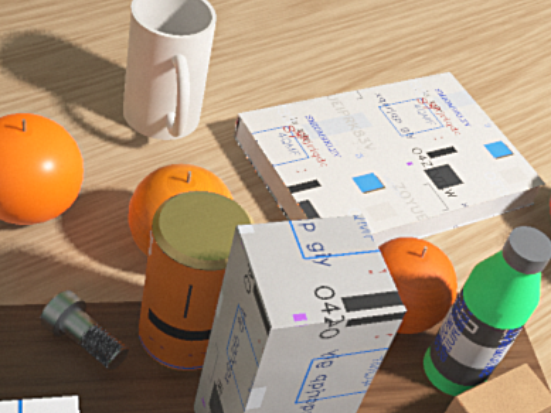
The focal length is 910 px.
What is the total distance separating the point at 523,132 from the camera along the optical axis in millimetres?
901

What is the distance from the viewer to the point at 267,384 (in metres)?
0.483

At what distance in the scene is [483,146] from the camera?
32.69 inches

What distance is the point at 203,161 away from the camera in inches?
30.99

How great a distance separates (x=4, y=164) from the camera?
25.59 inches

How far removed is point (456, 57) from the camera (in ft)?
3.170
